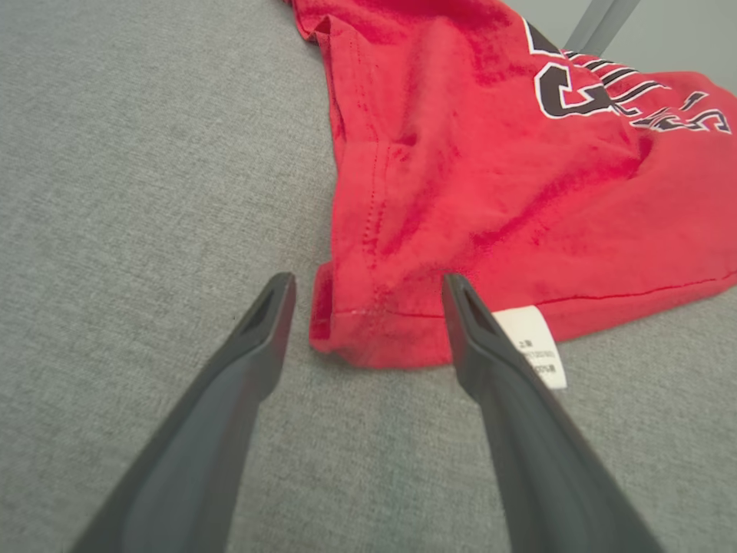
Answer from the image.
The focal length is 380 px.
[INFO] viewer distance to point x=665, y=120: 22.4 centimetres
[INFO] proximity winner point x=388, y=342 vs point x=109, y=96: point x=388, y=342
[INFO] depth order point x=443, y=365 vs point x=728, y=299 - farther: point x=728, y=299
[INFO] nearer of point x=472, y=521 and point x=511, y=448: point x=511, y=448
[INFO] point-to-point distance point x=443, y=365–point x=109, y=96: 18.3 centimetres
